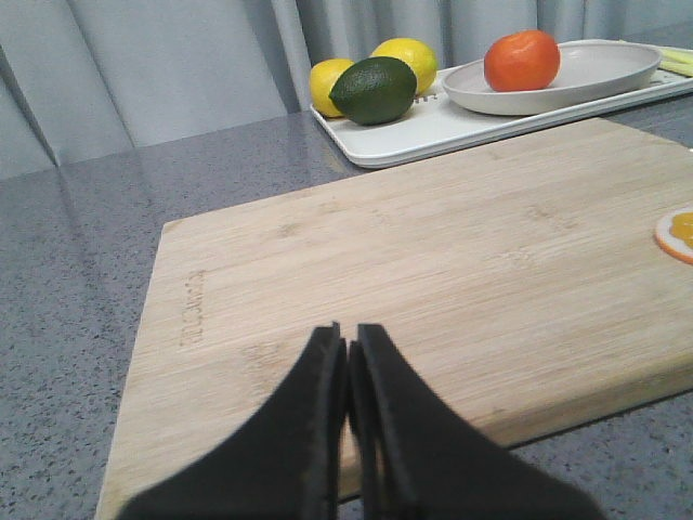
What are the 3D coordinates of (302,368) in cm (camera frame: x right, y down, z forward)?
(-0.8, 2.5, 10.0)

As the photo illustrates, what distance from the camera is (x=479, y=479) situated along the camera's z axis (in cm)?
6.3

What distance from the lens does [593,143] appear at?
0.357 metres

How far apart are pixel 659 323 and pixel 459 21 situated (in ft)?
2.007

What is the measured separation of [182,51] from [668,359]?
0.587 m

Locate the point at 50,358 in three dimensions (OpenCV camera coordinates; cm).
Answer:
(-15.1, 6.2, 27.2)

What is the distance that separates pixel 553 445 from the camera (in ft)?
0.565

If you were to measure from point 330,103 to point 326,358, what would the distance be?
49.1 cm

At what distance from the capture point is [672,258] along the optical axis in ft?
0.738

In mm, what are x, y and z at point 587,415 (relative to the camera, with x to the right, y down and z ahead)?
(79, 59, 176)

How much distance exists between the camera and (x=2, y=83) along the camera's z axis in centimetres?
57.8

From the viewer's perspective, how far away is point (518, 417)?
0.170m

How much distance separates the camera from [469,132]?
43.1 cm

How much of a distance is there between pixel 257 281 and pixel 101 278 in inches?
5.26

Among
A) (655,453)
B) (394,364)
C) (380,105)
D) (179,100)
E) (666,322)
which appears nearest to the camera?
(394,364)

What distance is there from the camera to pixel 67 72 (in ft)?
1.921

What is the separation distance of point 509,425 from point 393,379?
0.094 metres

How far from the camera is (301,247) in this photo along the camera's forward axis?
29.5 centimetres

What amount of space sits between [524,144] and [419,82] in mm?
243

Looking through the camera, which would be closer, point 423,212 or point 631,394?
point 631,394

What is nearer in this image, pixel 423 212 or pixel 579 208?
pixel 579 208

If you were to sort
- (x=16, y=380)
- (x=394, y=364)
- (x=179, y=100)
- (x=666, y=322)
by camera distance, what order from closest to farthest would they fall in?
(x=394, y=364)
(x=666, y=322)
(x=16, y=380)
(x=179, y=100)
